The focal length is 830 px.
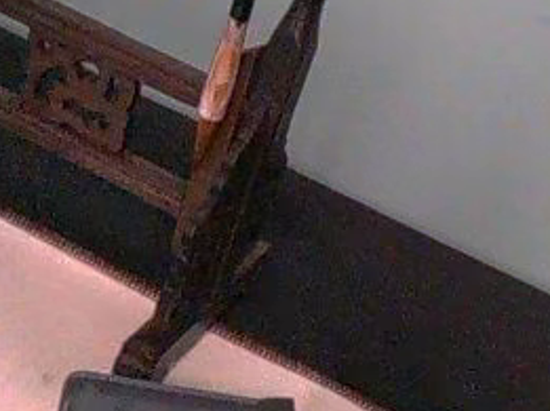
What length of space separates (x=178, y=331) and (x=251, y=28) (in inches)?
8.46

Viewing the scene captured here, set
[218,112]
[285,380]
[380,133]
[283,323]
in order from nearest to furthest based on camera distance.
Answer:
[218,112] → [285,380] → [283,323] → [380,133]

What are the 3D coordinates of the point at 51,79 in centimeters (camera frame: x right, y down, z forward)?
(-8.6, -5.0, 34.2)

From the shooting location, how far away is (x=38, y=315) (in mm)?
345

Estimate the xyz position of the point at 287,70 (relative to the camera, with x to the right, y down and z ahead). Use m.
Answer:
(0.005, -0.047, 0.289)

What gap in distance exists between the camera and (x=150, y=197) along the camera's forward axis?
332 millimetres

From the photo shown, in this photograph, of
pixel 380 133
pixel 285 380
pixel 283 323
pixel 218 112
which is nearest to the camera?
pixel 218 112

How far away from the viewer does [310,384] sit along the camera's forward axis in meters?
0.345

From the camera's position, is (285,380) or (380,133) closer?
(285,380)

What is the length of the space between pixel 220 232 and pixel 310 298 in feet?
0.320

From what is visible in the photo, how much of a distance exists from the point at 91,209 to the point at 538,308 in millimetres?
234

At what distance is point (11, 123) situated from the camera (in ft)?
1.148

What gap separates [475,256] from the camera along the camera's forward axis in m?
0.469

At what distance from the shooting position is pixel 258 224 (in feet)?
1.144

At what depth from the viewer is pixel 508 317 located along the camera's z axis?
42.4 cm

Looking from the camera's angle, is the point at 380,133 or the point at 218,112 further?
the point at 380,133

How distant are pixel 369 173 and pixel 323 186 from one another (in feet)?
0.093

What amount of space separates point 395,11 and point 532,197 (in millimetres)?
126

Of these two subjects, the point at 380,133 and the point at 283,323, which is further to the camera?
the point at 380,133

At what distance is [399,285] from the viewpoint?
0.424 m

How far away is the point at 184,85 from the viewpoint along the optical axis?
0.307 m

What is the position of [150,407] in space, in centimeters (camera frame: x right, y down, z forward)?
(-3.4, 5.8, 25.2)

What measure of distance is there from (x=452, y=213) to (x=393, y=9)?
0.120 meters
